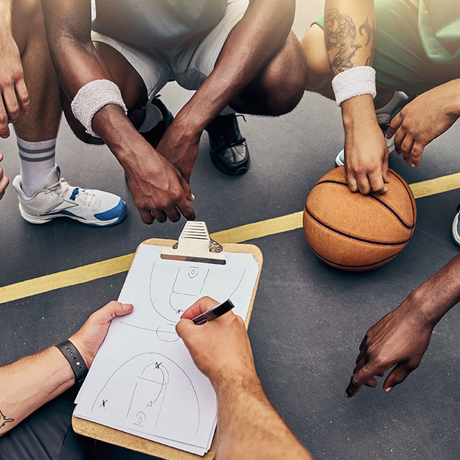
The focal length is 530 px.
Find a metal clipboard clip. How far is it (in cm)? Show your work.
Location: (196, 246)
Endpoints: (161, 250), (222, 248)
Size in the image = sqrt((222 - 161)^2 + (250 - 248)^2) = 61 px
True size: about 11.2 cm
Distance from the camera = focal length * true size / size in the image = 530 * 11.2 / 61 = 97.3 cm
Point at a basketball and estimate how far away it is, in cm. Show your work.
Location: (358, 222)
Endpoints: (303, 224), (416, 220)
Size in the image = sqrt((416 - 303)^2 + (224 - 220)^2) = 113 px
True size: about 22.9 cm
Distance from the camera = focal length * true size / size in the image = 530 * 22.9 / 113 = 107.4 cm
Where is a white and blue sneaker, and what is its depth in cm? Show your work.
Location: (70, 203)
Endpoints: (16, 194), (125, 211)
Size in the image = sqrt((125 - 16)^2 + (211 - 194)^2) = 110 px
True size: about 27.6 cm
Distance from the camera = focal length * true size / size in the image = 530 * 27.6 / 110 = 133.0 cm
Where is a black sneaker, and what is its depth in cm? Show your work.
Location: (227, 146)
Endpoints: (219, 116), (237, 174)
Size in the image = sqrt((237 - 219)^2 + (174 - 116)^2) = 61 px
True size: about 16.4 cm
Distance from the camera = focal length * true size / size in the image = 530 * 16.4 / 61 = 142.5 cm
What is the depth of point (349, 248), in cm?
107.6
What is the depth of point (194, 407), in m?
0.807
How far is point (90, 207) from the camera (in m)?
1.322
